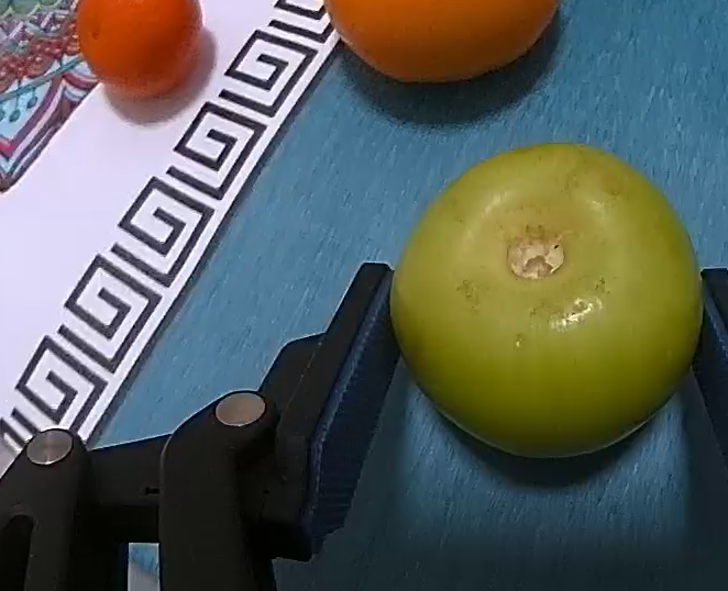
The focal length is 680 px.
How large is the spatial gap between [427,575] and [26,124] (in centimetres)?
16.1

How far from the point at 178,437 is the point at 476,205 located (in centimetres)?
5.8

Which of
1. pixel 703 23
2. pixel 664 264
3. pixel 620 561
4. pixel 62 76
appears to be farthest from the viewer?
pixel 62 76

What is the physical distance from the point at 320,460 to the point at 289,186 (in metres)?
0.090

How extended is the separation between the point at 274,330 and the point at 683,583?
0.329 feet

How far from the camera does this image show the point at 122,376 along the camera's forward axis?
0.503 feet

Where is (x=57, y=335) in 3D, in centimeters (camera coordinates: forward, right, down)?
(15.9, -7.7, 1.4)

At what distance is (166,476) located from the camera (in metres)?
0.079

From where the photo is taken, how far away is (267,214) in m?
0.160

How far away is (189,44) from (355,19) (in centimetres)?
5.2

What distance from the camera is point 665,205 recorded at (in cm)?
10.3

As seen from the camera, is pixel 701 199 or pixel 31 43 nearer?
pixel 701 199

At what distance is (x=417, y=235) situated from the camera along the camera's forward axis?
0.372ft

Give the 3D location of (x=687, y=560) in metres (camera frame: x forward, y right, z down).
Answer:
(0.118, 0.059, 0.057)

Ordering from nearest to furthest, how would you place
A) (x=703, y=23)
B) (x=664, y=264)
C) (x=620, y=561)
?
(x=664, y=264) → (x=620, y=561) → (x=703, y=23)

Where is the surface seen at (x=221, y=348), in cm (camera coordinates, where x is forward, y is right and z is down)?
(15.2, -3.2, 1.3)

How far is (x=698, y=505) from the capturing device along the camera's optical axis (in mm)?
121

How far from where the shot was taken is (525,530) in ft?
0.420

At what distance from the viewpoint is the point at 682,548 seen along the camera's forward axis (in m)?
0.119

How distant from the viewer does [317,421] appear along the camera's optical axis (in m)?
0.088

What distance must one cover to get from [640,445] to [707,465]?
0.58 inches

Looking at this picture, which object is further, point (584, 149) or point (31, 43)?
point (31, 43)

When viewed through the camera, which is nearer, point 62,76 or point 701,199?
point 701,199
